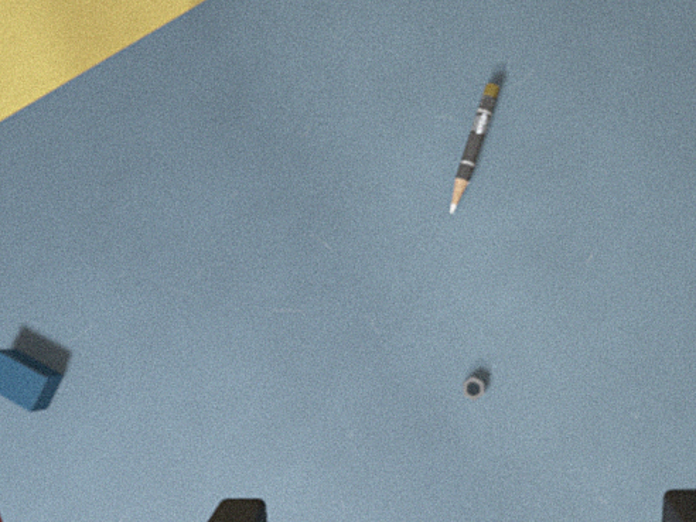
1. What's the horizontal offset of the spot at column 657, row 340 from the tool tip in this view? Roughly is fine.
right 6 inches
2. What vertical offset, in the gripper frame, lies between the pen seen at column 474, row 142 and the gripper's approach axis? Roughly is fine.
up 2 inches
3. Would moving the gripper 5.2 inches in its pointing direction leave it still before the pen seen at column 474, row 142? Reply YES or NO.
YES
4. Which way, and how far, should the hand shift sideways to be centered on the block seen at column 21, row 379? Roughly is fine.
left 11 inches
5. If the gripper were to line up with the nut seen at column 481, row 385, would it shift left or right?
right
